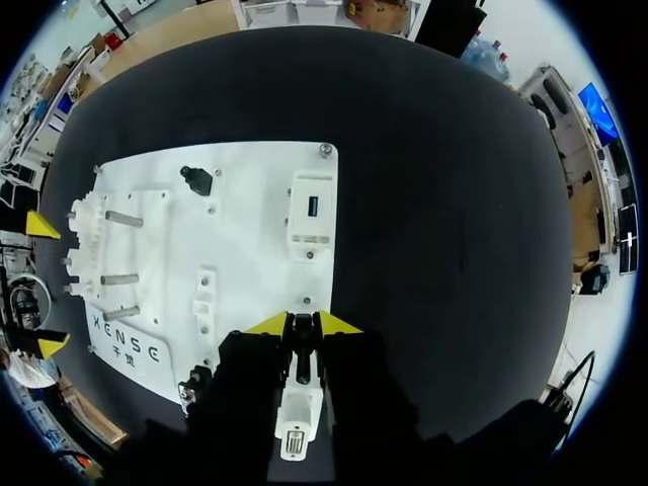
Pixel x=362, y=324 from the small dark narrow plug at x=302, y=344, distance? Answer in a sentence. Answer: The estimated distance from the small dark narrow plug at x=302, y=344 to pixel x=362, y=324 is 7.1 cm.
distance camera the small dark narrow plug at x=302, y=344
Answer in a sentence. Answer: The camera depth at the small dark narrow plug at x=302, y=344 is 9.0 cm.
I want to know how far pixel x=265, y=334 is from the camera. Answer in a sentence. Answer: In this image, the depth of pixel x=265, y=334 is roughly 8.0 cm.
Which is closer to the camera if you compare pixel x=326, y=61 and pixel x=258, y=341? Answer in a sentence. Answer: In the comparison between pixel x=326, y=61 and pixel x=258, y=341, the closer to the camera is pixel x=258, y=341.
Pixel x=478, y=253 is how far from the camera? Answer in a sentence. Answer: In camera coordinates, pixel x=478, y=253 has a depth of 14.9 cm.
